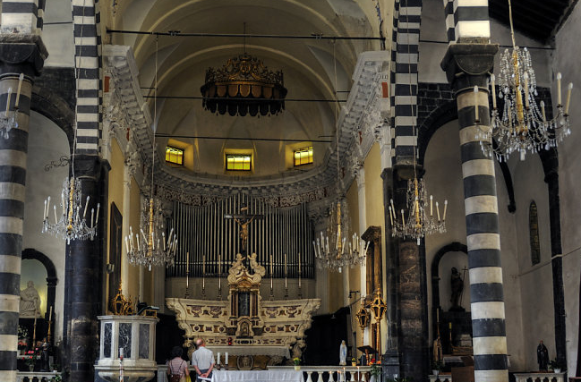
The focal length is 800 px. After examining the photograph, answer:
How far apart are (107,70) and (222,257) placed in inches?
422

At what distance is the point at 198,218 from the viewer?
83.5 feet

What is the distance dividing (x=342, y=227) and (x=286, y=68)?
670 cm

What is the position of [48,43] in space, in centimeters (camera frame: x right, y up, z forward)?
(-492, 301, 1603)

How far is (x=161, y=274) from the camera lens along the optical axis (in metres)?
24.3

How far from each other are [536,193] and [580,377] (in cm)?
694

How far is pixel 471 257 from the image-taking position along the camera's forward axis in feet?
32.7

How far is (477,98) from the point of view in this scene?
394 inches

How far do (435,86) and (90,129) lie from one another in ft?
22.0

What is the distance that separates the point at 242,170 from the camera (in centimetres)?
2721

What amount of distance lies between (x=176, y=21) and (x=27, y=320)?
851 cm

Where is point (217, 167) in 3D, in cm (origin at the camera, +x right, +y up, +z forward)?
(-252, 80, 2721)

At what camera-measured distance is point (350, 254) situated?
55.5ft

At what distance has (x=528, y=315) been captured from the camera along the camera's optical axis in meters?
18.1

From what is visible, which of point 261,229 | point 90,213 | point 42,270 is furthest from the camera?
point 261,229

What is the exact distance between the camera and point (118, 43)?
675 inches

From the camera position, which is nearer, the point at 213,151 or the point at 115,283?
the point at 115,283

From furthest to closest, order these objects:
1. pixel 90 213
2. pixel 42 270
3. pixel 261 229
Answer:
1. pixel 261 229
2. pixel 42 270
3. pixel 90 213

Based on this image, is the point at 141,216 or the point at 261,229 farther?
the point at 261,229

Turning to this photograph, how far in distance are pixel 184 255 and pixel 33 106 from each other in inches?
409

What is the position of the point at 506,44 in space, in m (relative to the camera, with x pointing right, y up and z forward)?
(4.32, 2.95, 16.34)

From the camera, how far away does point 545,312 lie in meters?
17.0

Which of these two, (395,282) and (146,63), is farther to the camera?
(146,63)
